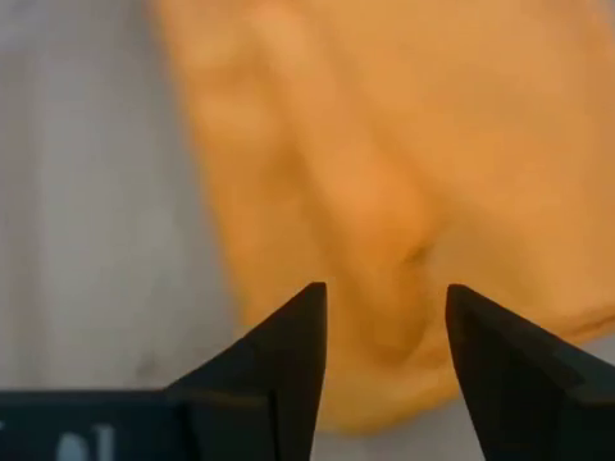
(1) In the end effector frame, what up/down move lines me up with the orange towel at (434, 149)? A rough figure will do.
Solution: up: 3 centimetres
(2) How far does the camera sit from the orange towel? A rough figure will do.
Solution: 17 centimetres
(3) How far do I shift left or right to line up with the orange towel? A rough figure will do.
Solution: right: 2 centimetres
